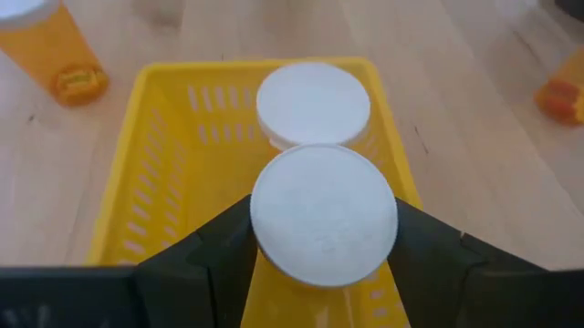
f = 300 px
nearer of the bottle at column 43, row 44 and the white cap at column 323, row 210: white cap
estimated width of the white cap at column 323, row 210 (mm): 44
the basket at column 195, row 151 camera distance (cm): 17.5
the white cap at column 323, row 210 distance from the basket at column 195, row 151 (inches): 4.2
